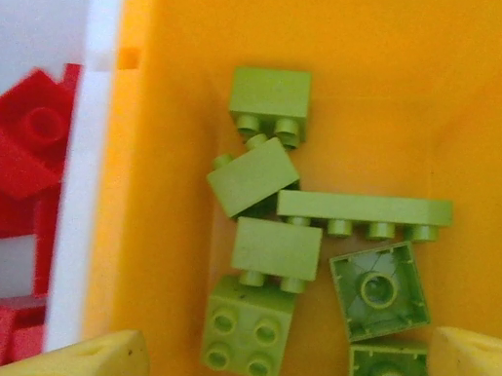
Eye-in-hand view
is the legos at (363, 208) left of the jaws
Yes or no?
no
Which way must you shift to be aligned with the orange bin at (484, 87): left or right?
Going by the photo, right.
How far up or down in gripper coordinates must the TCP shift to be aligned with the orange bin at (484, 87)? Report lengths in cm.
It's 5.3 cm up in the gripper's frame.
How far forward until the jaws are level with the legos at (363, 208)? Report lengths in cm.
5.8 cm in the pointing direction.
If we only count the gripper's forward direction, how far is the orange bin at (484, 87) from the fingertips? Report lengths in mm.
Estimated 56 mm.
